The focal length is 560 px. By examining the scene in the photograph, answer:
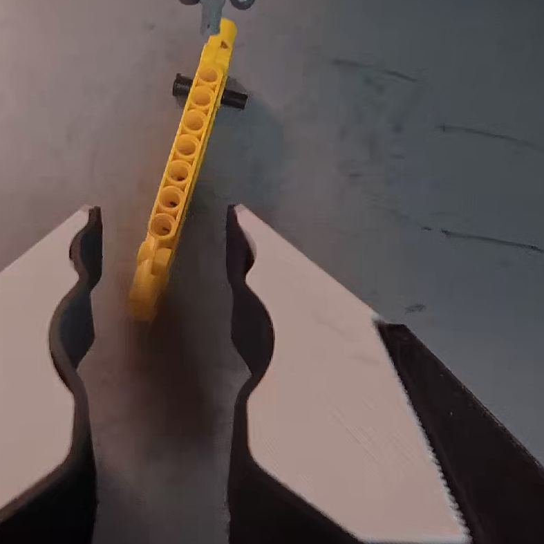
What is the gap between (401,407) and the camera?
85 mm

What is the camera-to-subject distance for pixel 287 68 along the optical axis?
7.52 inches

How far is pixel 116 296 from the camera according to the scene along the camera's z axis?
0.510 ft

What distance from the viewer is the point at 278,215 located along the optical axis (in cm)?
17.4

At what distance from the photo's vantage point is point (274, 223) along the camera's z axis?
0.567 ft

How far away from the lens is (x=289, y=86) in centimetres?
18.9

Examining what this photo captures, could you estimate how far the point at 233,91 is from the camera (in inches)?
6.97
